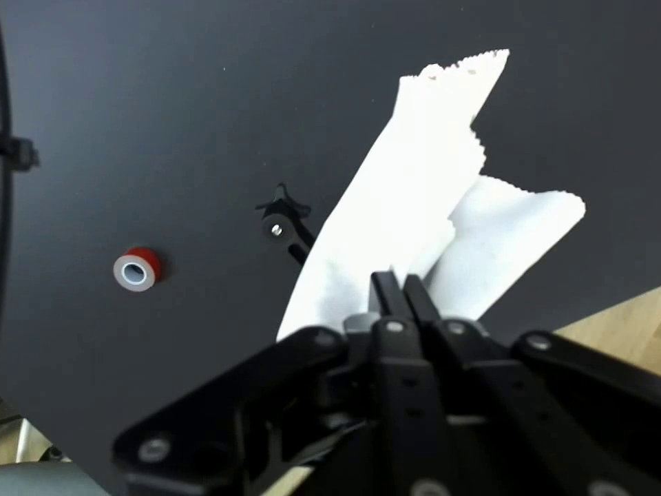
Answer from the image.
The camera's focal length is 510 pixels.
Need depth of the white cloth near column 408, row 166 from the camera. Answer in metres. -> It's 0.180 metres away.
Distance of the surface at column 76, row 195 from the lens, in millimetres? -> I'd say 599 millimetres.
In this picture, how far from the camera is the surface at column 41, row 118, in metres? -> Approximately 0.559 metres.
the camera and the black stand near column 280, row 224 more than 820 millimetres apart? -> no
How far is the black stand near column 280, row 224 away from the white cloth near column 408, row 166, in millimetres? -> Best guess: 437 millimetres.
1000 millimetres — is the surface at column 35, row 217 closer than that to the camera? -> yes
